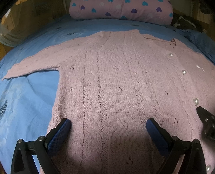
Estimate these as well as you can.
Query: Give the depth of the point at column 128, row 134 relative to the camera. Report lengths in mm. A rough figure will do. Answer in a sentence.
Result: From where the picture was taken, the point at column 128, row 134 is about 95 mm away.
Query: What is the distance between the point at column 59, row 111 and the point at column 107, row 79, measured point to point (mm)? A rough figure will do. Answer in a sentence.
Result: The straight-line distance between the point at column 59, row 111 and the point at column 107, row 79 is 90 mm.
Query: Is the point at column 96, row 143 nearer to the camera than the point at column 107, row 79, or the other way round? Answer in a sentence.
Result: Of the point at column 96, row 143 and the point at column 107, row 79, the one nearer the lens is the point at column 96, row 143.
